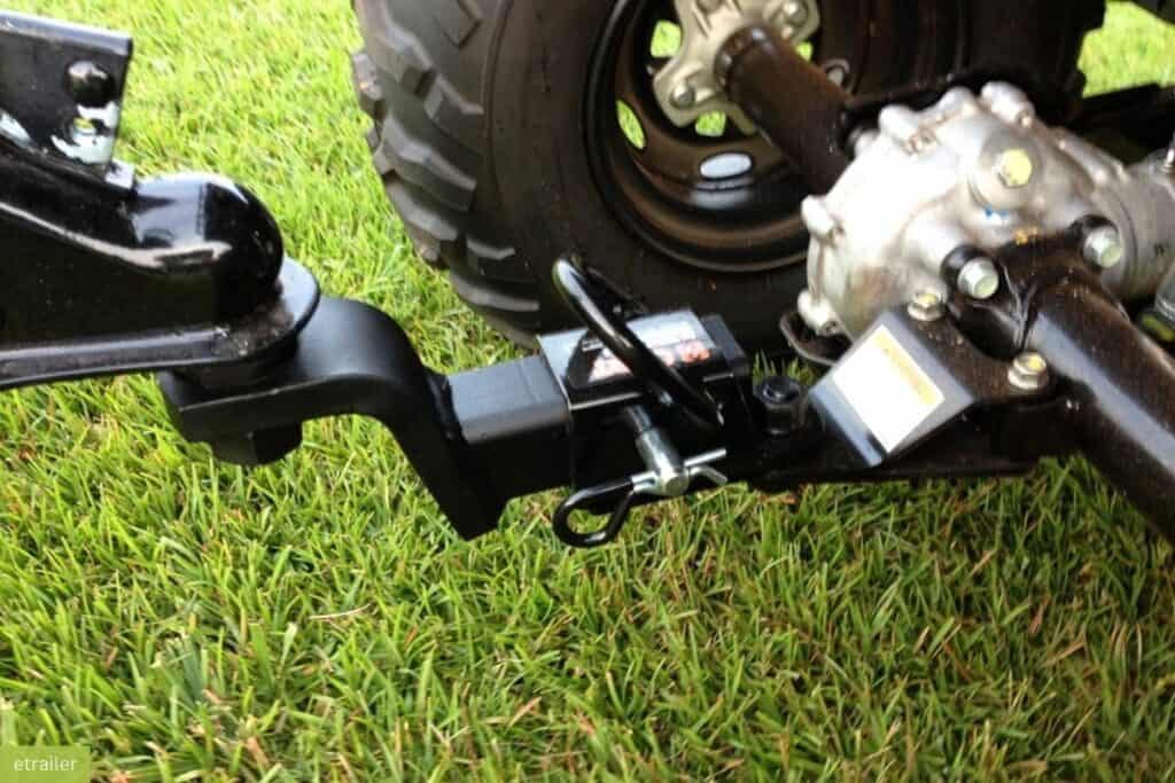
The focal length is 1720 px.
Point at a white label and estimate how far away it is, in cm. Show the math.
Location: (887, 389)
Endpoints: (862, 341), (912, 433)
Apparent span = √((912 − 862)² + (433 − 341)²) = 105 px
True span ≈ 7.0 cm
Distance from the camera = focal length × true span / apparent span = 1720 × 7.0 / 105 = 114.7 cm
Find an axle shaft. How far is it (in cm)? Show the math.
Location: (787, 102)
Endpoints: (734, 33), (841, 173)
Apparent span = √((841 − 734)² + (173 − 33)²) = 176 px
True span ≈ 13.9 cm
Distance from the camera = focal length × true span / apparent span = 1720 × 13.9 / 176 = 135.8 cm
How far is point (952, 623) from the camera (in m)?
1.41
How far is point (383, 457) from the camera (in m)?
1.57
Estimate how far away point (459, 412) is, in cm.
114.5
